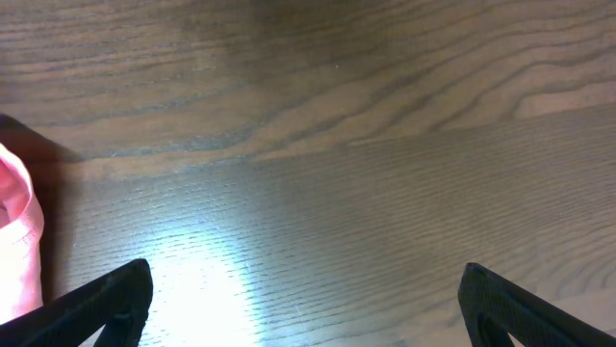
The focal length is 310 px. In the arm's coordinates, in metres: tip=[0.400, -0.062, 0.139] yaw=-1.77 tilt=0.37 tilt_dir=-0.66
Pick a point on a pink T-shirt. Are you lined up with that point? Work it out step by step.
Pink T-shirt: at (20, 207)
Where the gripper would land: (273, 198)
Gap right in the image ~ -0.165 m
Gap up in the image ~ 0.000 m
Image right, in the arm's axes = (cos(yaw), sin(yaw)) = (cos(-1.77), sin(-1.77)) = (-0.198, -0.980)
Image up, in the arm's axes = (-sin(yaw), cos(yaw)) = (0.980, -0.198)
Move = gap right * image right + gap up * image up = -0.165 * (-0.198, -0.980) + 0.000 * (0.980, -0.198) = (0.033, 0.162) m
Goal = tip + move = (0.400, -0.062) + (0.033, 0.162) = (0.433, 0.100) m
Distance to move = sqrt(0.033**2 + 0.162**2) = 0.165 m
Lined up (within 0.02 m)? 0.165 >= 0.02, so no
